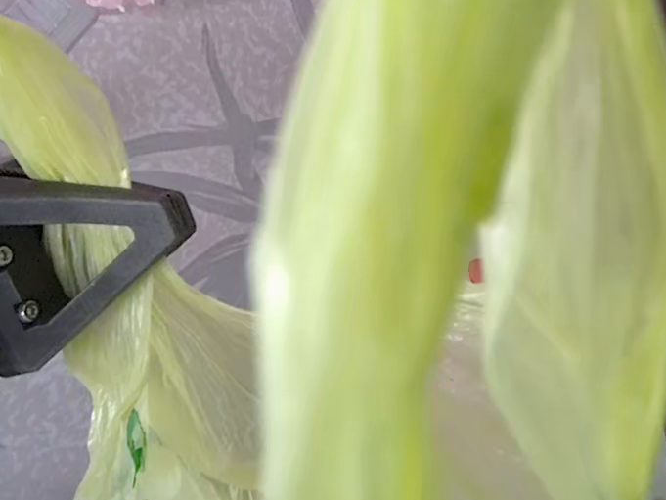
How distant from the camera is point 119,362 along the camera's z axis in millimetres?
254

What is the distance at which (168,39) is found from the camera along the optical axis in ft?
2.25

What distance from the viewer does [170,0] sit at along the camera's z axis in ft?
2.22

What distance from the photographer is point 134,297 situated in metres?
0.24

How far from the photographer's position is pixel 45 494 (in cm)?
74.0

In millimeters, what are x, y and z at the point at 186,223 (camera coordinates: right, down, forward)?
(-49, -10, 229)

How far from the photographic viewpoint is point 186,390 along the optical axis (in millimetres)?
254

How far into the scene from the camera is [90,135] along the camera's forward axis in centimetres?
23.3

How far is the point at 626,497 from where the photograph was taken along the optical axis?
96 millimetres

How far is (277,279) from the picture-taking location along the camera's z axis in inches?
3.31

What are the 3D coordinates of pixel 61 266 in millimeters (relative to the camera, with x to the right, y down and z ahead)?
(-98, 4, 249)
